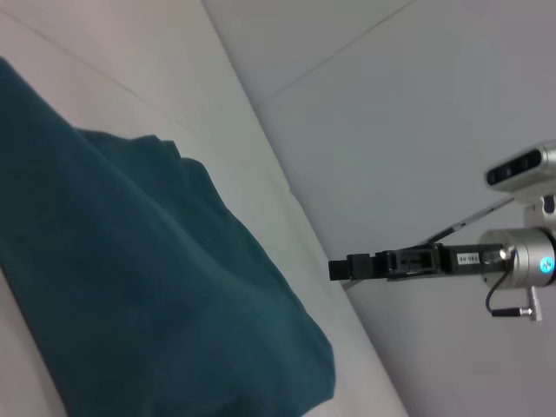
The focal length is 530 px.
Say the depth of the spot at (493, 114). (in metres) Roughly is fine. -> That's 0.83 m.
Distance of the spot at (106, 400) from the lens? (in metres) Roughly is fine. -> Close to 0.27 m.
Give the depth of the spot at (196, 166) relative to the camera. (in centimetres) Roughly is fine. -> Maybe 54 cm.
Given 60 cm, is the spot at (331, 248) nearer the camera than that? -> no
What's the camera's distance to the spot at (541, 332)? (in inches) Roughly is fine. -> Maybe 30 in.
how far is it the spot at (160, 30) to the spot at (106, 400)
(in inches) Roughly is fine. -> I'd say 22 in.
